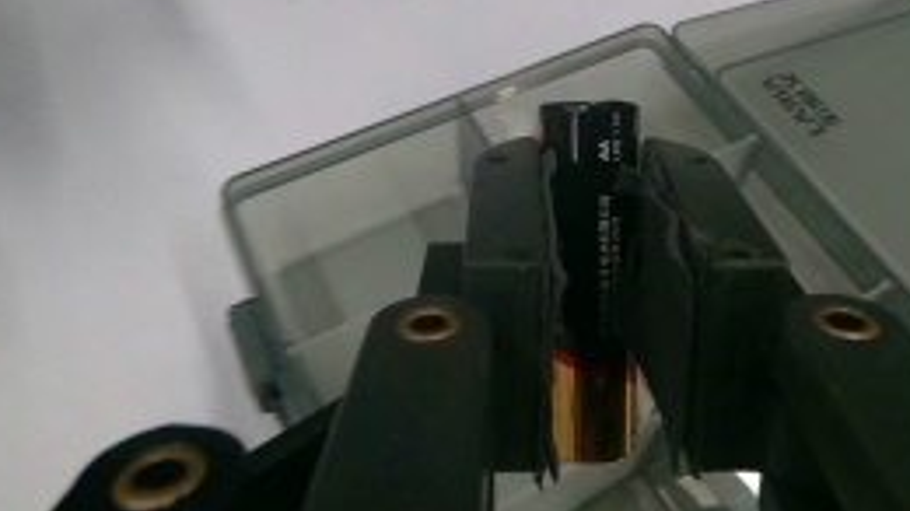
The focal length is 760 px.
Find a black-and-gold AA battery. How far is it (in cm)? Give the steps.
Pixel: (589, 127)
Edge pixels: (588, 103), (588, 460)
Apparent span = 460 - 103 = 357 px
Actual span ~ 4.6 cm
Distance from the camera = focal length * actual span / apparent span = 760 * 4.6 / 357 = 9.8 cm
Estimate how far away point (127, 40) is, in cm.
27.0
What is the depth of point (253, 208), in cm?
19.2
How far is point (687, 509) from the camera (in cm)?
18.0
